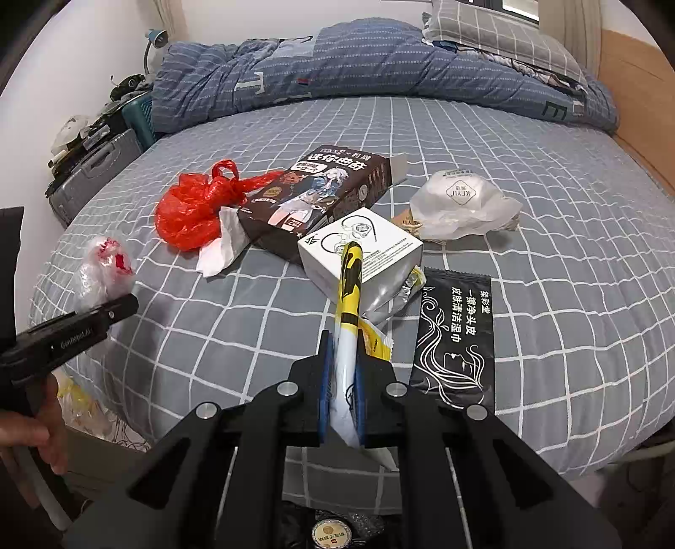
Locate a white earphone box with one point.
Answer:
[363, 253]

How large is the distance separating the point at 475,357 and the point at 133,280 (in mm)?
277

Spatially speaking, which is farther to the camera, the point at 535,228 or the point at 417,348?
the point at 535,228

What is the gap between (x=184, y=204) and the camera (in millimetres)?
243

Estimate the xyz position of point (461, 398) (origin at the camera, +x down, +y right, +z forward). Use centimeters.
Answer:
(7.6, 7.3, 13.7)

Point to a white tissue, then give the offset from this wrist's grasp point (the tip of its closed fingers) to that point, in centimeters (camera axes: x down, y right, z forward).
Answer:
(223, 244), offset (-6.7, -11.8, 10.4)

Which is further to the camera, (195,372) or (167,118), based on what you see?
(167,118)

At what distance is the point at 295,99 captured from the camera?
0.757 metres

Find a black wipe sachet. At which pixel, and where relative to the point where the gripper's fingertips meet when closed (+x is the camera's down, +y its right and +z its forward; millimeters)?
[455, 342], offset (9, 76, 35)

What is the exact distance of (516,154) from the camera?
379 millimetres

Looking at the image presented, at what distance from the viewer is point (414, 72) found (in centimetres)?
61.0

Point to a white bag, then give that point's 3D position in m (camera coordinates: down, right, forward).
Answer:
[460,202], at (-0.073, 0.116, 0.234)

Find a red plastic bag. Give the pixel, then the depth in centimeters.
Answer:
[193, 206], 24.6 centimeters

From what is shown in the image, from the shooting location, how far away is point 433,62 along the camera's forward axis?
0.574 m

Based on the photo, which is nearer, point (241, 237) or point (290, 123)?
point (241, 237)

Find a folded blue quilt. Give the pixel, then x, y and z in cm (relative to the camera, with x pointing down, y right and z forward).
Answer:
(337,66), at (-65.8, -1.9, 62.9)

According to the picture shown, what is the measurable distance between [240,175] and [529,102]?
3.027ft

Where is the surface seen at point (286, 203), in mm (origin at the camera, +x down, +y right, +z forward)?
(-66, -52, 229)

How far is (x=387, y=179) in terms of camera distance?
11.46 inches

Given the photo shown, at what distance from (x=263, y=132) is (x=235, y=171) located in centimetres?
36.6

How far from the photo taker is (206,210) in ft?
0.852

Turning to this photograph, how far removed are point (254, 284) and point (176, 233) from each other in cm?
12.0

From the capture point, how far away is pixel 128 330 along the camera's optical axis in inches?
7.73
